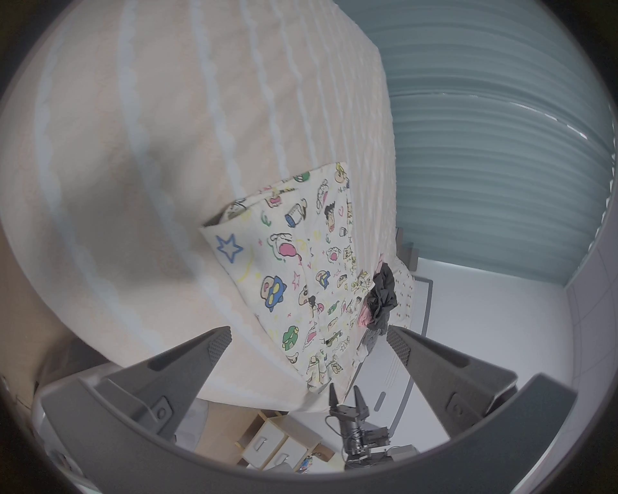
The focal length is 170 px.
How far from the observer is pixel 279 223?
0.21 m

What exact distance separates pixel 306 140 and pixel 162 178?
212mm

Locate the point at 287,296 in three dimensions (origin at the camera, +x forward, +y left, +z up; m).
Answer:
(0.230, 0.030, -0.070)

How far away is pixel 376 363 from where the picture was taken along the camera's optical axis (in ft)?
3.47

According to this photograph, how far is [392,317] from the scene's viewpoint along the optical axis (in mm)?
1194

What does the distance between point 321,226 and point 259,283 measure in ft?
0.59

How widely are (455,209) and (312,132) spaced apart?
1630 millimetres

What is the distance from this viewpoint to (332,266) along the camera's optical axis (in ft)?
1.22

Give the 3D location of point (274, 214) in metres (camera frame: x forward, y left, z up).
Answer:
(0.203, 0.042, 0.040)

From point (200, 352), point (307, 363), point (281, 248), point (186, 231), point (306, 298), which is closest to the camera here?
point (200, 352)

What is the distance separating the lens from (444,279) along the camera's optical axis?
1.47 m

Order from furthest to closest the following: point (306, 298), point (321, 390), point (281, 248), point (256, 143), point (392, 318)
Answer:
1. point (392, 318)
2. point (321, 390)
3. point (306, 298)
4. point (281, 248)
5. point (256, 143)

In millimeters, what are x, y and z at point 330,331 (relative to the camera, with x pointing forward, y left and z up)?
(434, -62, -235)

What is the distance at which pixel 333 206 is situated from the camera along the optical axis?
1.122 ft

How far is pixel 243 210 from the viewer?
0.16 metres

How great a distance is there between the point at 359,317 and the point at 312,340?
18.80 inches

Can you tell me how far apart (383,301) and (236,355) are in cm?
79.1

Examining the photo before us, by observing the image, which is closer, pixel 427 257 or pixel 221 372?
pixel 221 372

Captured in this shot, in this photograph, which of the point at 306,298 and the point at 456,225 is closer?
the point at 306,298

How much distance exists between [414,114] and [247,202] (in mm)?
1443

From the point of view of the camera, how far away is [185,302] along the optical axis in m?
0.13

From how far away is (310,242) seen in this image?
0.948ft

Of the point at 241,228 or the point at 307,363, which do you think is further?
the point at 307,363
